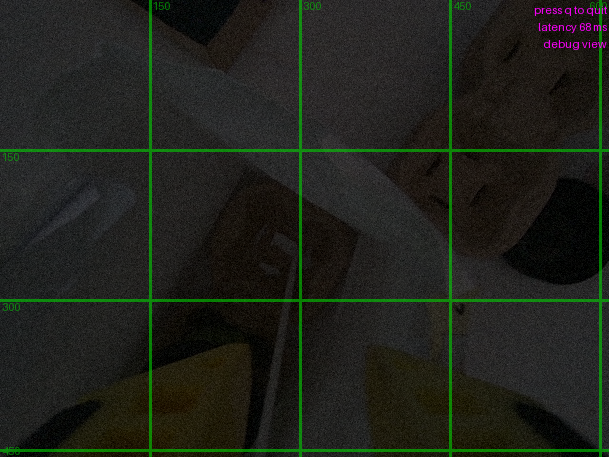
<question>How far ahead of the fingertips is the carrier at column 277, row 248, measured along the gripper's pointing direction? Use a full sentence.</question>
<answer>Measured along the approach axis, the fingertips are short of the carrier at column 277, row 248 by 220 millimeters.</answer>
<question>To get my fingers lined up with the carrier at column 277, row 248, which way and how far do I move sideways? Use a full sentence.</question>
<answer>I need to move sideways to line up with the carrier at column 277, row 248, and the move is 26 millimeters to the left.</answer>
